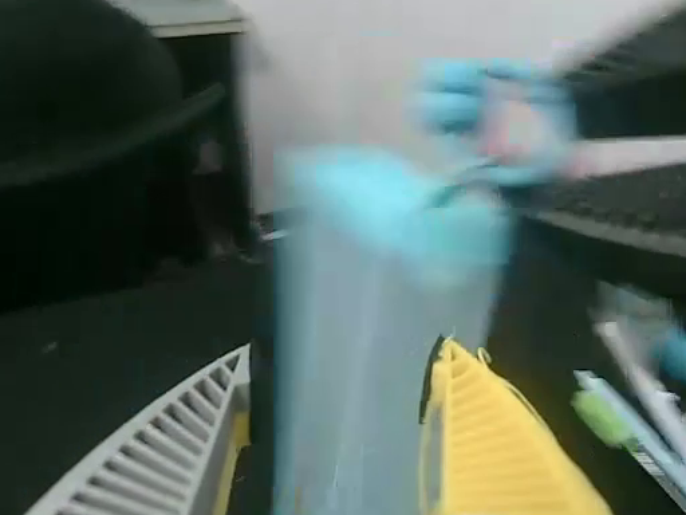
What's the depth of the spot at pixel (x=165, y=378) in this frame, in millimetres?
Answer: Depth: 421 mm.
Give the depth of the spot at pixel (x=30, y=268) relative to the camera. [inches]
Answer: That's 19.9 in.
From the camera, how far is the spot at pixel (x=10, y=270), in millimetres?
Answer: Close to 495 mm.
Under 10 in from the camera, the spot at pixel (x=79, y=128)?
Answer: Nope.
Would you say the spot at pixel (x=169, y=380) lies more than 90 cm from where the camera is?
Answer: Nope.
